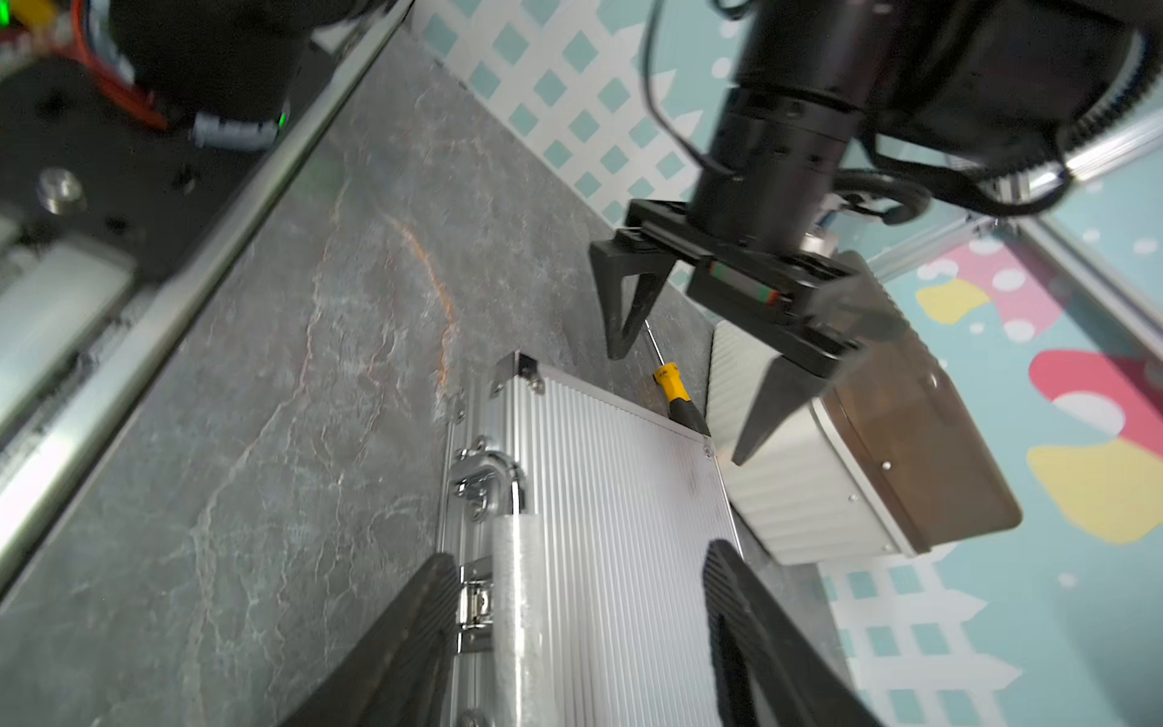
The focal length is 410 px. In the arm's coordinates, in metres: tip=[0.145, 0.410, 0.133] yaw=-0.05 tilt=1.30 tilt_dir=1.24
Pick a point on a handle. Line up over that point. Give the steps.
Handle: pixel (516, 598)
Spot straight below the gripper: (350, 642)
Error right in the image ≈ 0.026 m
Error up in the image ≈ 0.009 m
Image right, in the arm's axes = (cos(yaw), sin(yaw)) = (cos(-0.05), sin(-0.05)) = (0.999, -0.050)
Image up, in the arm's axes = (-sin(yaw), cos(yaw)) = (0.050, 0.999)
Move = error right × image right + error up × image up = 0.026 × (0.999, -0.050) + 0.009 × (0.050, 0.999) = (0.026, 0.008) m
Goal = tip + move = (0.145, 0.410) + (0.026, 0.008) = (0.171, 0.418) m
Distance to move = √(0.026² + 0.008²) = 0.027 m
Lined up before moving (within 0.02 m)? 0.027 ≥ 0.02, so no
